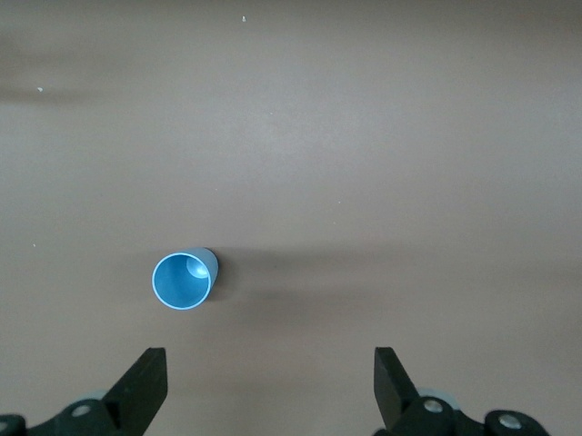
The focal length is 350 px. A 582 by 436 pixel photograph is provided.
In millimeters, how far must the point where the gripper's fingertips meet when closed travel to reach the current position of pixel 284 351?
457

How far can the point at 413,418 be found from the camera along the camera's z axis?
0.10m

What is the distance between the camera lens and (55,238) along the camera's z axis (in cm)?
56.4

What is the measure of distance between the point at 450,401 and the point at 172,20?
765mm

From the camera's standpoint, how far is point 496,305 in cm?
58.2

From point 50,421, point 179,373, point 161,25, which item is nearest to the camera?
point 50,421

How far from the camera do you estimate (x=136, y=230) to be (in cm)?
56.2

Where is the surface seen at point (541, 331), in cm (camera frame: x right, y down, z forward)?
(41.8, 18.5, 59.0)

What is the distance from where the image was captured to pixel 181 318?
1.920ft

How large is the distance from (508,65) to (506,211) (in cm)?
22.1

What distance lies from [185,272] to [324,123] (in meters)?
0.32

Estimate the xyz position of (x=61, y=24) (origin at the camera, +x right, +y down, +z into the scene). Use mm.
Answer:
(-343, -291, 516)

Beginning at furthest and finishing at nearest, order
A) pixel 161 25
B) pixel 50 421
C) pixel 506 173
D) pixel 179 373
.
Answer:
pixel 179 373 > pixel 506 173 > pixel 161 25 > pixel 50 421

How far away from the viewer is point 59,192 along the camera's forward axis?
553 mm

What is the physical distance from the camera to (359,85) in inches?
20.87

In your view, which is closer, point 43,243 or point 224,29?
point 224,29

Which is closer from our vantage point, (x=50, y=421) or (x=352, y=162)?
(x=50, y=421)

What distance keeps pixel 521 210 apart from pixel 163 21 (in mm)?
624

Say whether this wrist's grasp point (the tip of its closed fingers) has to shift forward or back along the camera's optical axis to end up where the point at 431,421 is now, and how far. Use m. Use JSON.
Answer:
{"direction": "back", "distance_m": 0.067}

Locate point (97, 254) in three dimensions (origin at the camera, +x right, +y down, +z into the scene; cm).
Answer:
(-31.8, 5.3, 56.8)

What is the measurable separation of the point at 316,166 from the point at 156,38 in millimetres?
304

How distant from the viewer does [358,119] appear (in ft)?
1.76

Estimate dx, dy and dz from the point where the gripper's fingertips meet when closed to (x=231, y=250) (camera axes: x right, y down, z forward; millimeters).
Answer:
(-90, -17, 404)

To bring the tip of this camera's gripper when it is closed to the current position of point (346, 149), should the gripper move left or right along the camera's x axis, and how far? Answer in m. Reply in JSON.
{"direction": "right", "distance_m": 0.091}

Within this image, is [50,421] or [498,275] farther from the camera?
[498,275]

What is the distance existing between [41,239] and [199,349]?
1.025 ft

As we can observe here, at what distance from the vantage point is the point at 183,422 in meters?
0.61
